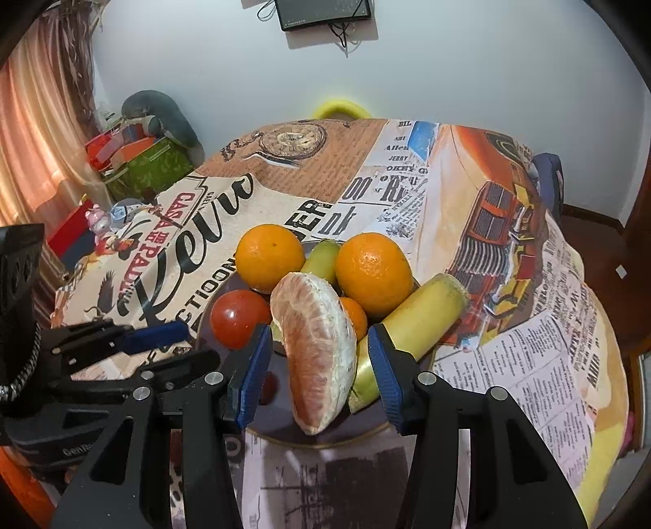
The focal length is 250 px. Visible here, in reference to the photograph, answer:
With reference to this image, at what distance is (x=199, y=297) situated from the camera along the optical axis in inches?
9.85

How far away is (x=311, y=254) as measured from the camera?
22.3 centimetres

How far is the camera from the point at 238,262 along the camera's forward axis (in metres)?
0.215

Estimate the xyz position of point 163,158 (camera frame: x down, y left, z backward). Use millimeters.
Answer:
(-653, 913, -1182)

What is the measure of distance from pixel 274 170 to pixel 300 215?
130mm

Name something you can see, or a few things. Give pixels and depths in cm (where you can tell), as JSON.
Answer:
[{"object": "dark red grape", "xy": [268, 388]}, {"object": "peeled pomelo segment", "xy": [317, 350], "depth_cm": 13.5}, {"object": "small mandarin", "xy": [354, 313]}]

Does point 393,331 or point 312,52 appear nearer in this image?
point 393,331

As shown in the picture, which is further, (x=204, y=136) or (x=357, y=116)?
(x=204, y=136)

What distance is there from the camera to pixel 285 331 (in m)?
0.158

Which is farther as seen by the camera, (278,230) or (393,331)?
(278,230)

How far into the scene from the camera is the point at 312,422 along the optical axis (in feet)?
0.412

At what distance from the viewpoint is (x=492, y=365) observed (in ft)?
0.494

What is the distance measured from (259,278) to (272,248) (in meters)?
0.028

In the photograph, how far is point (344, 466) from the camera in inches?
5.08

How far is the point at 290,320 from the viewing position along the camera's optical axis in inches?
6.09

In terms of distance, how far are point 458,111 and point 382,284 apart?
1189 millimetres

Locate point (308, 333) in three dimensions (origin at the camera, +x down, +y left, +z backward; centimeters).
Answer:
(3.7, 0.6, -14.1)

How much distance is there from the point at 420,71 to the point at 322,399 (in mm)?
1237
